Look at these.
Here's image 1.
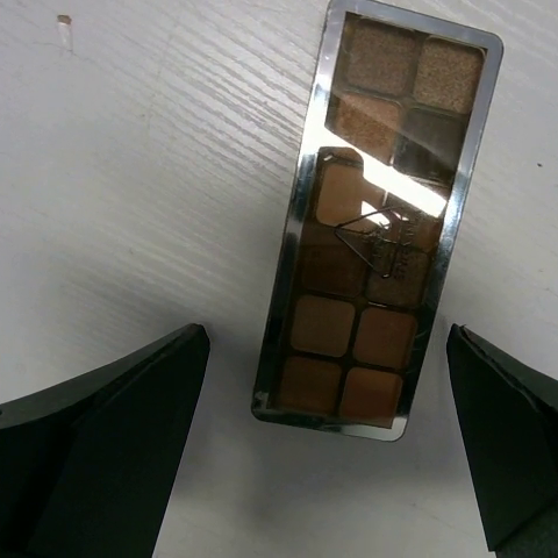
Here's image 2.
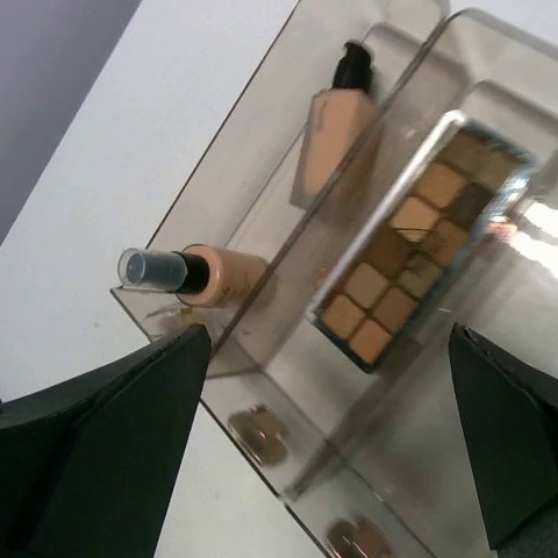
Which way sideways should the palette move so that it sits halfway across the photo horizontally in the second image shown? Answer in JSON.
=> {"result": "left"}
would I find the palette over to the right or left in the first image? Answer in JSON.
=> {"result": "right"}
